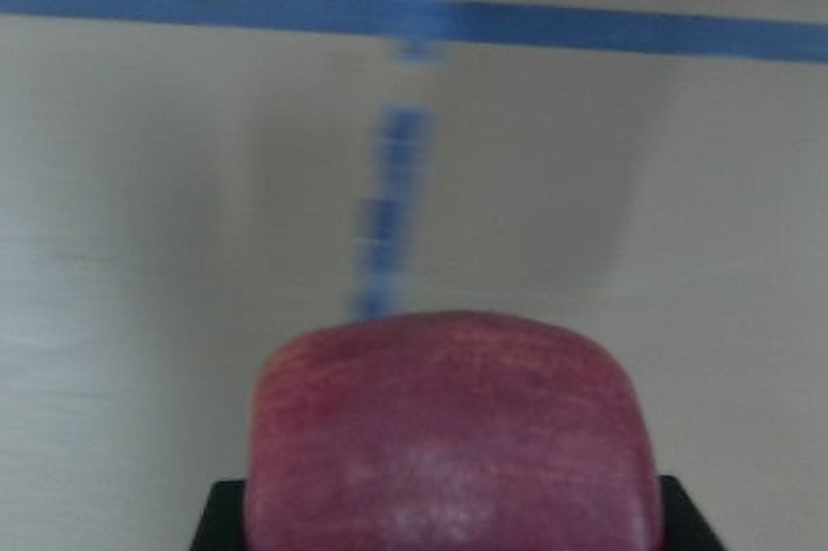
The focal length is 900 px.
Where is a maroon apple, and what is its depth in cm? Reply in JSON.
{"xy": [454, 493], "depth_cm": 13.2}
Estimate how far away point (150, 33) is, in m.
0.21
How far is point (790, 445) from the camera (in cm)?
26.3
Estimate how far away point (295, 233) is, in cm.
22.7
